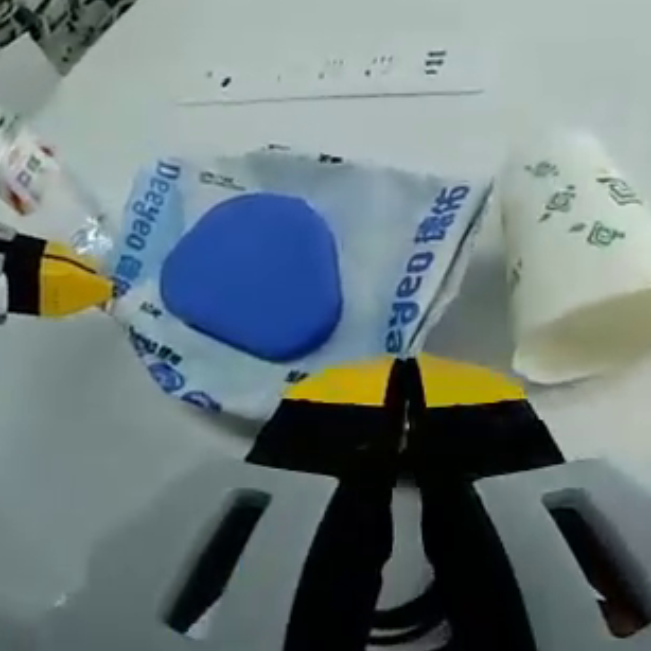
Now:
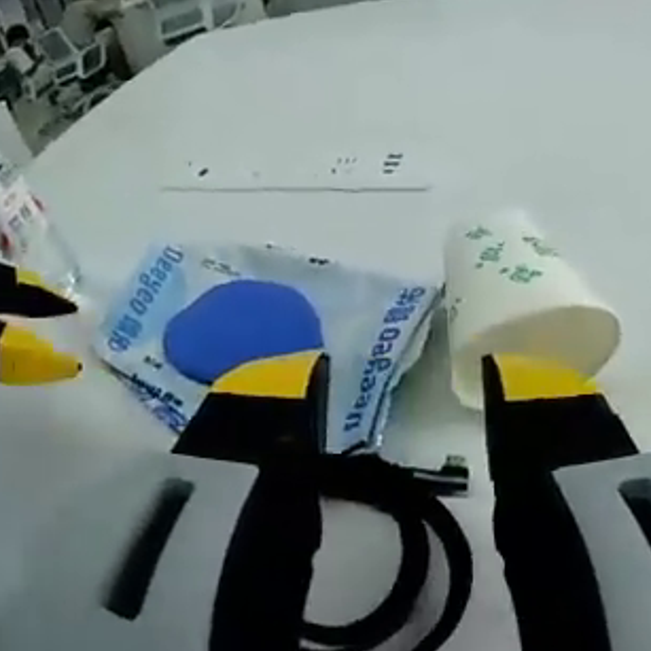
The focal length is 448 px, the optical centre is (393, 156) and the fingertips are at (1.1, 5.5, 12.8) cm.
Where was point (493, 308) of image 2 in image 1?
[566, 281]
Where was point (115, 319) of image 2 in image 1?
[115, 261]
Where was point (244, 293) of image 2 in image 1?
[249, 213]
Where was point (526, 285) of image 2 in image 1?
[606, 250]
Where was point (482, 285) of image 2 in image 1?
[551, 246]
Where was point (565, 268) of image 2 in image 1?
[643, 222]
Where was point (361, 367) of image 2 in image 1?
[385, 315]
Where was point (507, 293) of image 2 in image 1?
[583, 261]
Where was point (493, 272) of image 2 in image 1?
[563, 228]
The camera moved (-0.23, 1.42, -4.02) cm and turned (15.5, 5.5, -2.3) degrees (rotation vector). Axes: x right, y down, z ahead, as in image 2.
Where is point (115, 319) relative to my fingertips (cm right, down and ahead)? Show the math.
In image 1: (115, 261)
Lens distortion: too large to triangulate
Depth ≈ 25.9 cm
Right of the camera ≈ -19.8 cm
Down from the camera ≈ 11.6 cm
Offset = (right, down, depth) − fingertips = (-19.8, 11.6, 25.9) − (1.1, 5.5, 12.8) = (-20.9, 6.1, 13.1) cm
If I closed now, would that point be between the fingertips? no
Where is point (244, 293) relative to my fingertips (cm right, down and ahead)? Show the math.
In image 1: (249, 213)
Lens distortion: too large to triangulate
Depth ≈ 26.9 cm
Right of the camera ≈ -9.6 cm
Down from the camera ≈ 8.9 cm
Offset = (right, down, depth) − fingertips = (-9.6, 8.9, 26.9) − (1.1, 5.5, 12.8) = (-10.7, 3.4, 14.1) cm
If I closed now, would that point be between the fingertips? no
